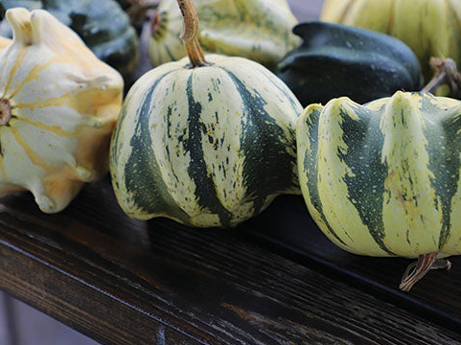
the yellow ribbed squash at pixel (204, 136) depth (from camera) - 653 millimeters
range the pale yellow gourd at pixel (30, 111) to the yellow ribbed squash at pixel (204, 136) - 87 millimeters
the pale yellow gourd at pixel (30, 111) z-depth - 671 millimeters
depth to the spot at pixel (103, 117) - 693 millimeters
